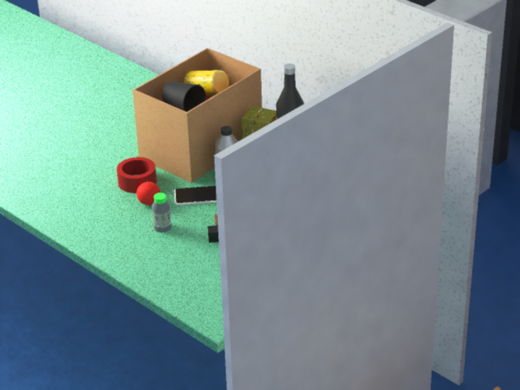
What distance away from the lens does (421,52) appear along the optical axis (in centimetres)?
305.5

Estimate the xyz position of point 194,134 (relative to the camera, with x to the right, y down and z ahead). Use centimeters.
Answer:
(-17.4, -16.1, 347.7)

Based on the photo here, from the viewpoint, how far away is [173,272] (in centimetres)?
322.4

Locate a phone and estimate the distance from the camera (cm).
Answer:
(195, 196), 347.8 cm

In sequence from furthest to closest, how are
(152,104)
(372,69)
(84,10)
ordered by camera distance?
(84,10) → (152,104) → (372,69)

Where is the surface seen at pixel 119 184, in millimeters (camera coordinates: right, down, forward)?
(-377, -27, 3525)

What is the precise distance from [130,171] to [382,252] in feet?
2.46

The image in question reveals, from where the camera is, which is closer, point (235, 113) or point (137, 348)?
point (235, 113)

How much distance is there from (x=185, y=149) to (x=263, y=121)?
23.3 centimetres

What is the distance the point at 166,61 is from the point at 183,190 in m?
0.97

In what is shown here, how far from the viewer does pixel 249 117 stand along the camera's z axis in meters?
3.58

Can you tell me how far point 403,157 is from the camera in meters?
3.18

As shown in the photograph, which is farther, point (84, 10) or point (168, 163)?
point (84, 10)

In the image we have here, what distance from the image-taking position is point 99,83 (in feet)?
13.14

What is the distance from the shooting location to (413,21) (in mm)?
3495

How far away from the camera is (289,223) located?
2930mm

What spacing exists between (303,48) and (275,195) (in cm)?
110.1

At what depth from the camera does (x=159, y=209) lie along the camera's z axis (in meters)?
3.32

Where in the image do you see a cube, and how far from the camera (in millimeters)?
[213,233], 3305 millimeters
